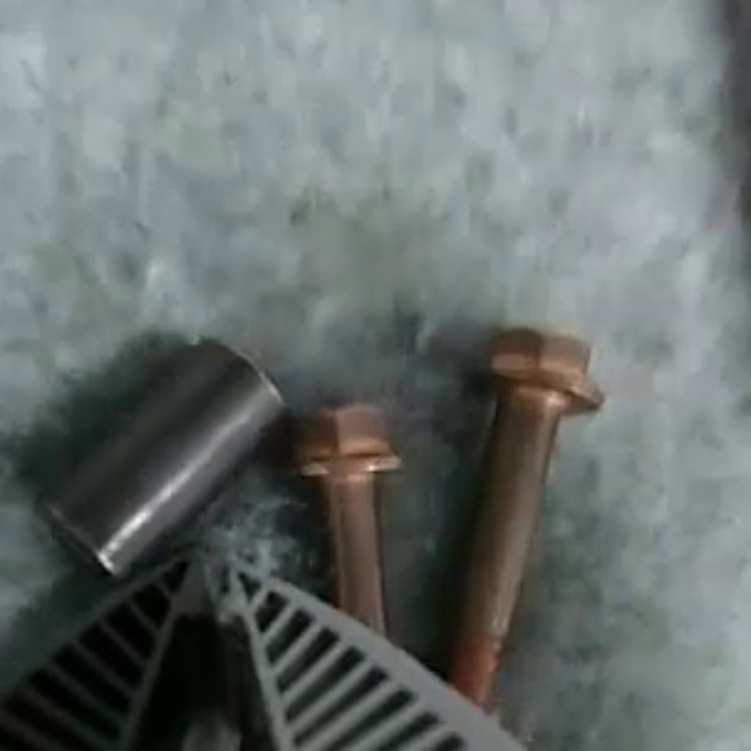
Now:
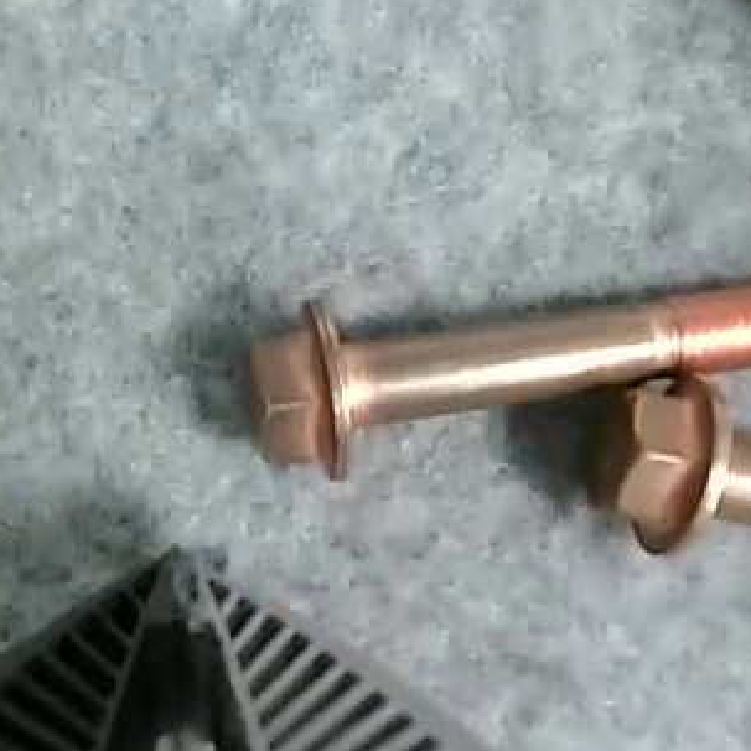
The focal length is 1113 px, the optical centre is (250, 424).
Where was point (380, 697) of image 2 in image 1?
on the gripper
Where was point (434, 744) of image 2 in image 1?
on the gripper
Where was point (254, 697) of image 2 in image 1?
on the gripper
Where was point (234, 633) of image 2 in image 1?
on the gripper
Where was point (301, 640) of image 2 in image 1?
on the gripper
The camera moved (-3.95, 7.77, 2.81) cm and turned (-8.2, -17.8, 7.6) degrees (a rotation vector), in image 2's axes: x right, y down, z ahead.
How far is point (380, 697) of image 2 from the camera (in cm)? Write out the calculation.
Same point in image 1: it moves with the camera, so can't triangulate
Estimated depth ≈ 10.4 cm
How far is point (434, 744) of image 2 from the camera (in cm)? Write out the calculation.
Same point in image 1: it moves with the camera, so can't triangulate
Estimated depth ≈ 9.6 cm
